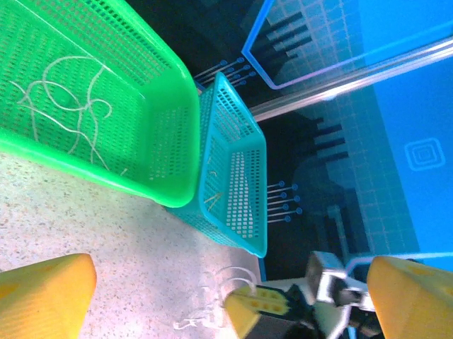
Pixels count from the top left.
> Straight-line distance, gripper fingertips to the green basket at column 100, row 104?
40.3 cm
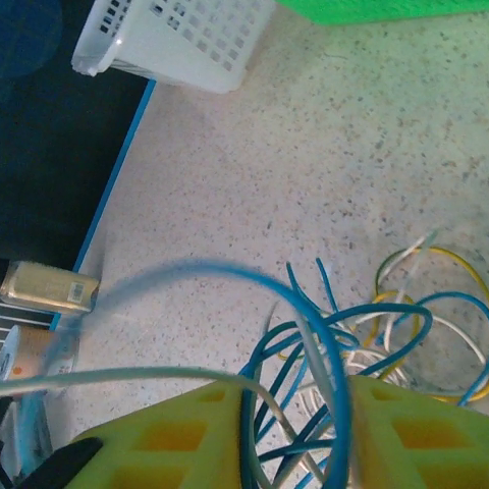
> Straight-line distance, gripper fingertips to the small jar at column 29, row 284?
42.1 cm
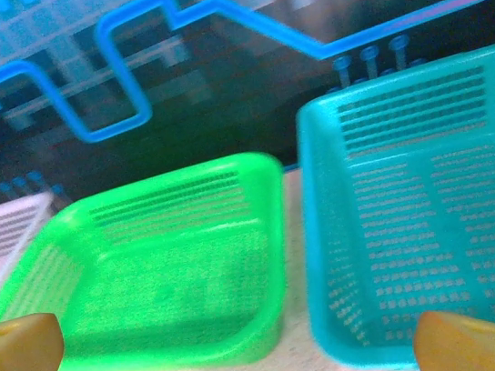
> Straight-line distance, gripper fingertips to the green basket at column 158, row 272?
42.2 cm
